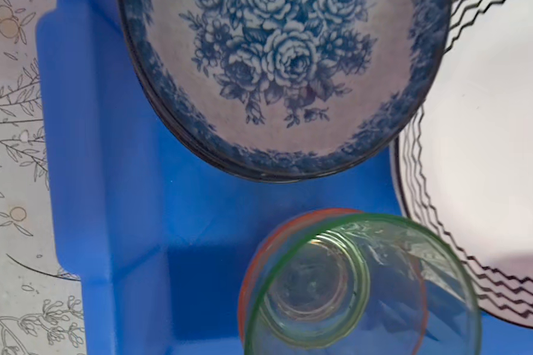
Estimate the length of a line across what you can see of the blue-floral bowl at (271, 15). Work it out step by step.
True size ≈ 11.5 cm
Edges: (122, 15), (449, 15)
Size in the image = 449 - 122 = 327 px
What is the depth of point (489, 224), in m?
0.26
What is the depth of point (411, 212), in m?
0.22
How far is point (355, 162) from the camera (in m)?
0.15
